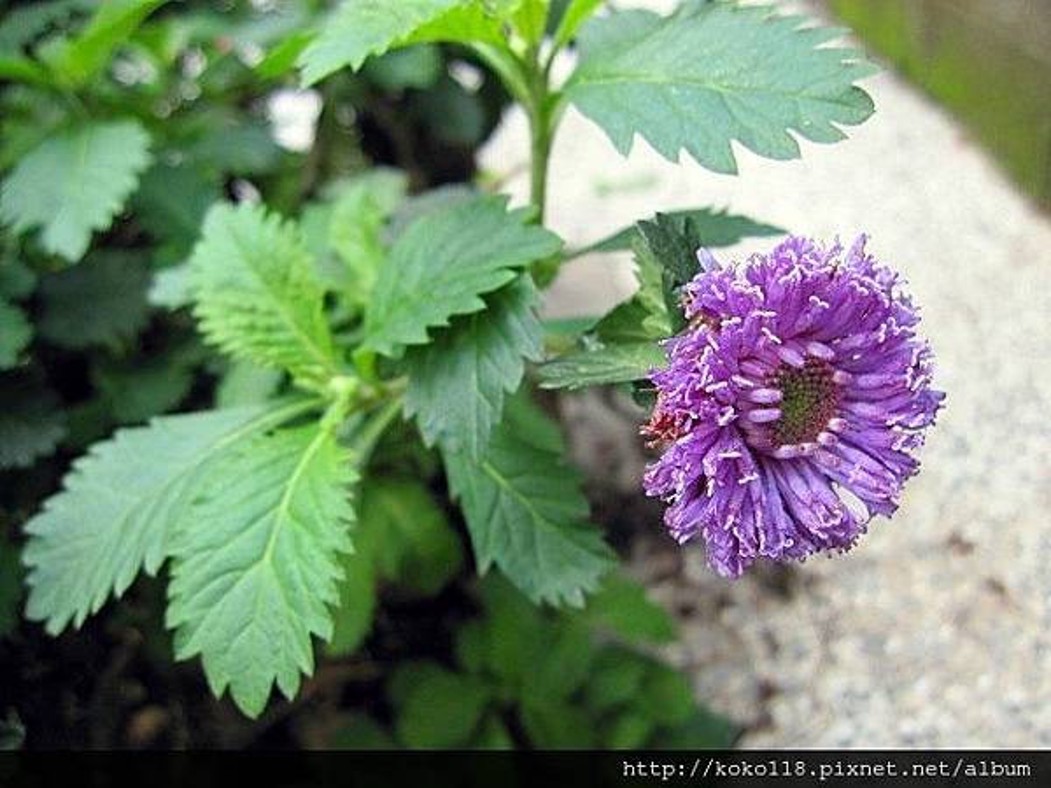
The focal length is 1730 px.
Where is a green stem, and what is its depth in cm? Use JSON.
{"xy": [538, 160], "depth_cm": 21.7}
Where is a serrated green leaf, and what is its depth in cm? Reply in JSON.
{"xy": [261, 564], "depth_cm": 20.2}
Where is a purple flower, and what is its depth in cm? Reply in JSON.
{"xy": [790, 405], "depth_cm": 17.0}
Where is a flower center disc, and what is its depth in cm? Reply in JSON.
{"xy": [804, 401], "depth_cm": 17.0}
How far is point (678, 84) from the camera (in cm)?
19.4
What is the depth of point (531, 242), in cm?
20.0
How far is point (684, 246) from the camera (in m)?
0.181
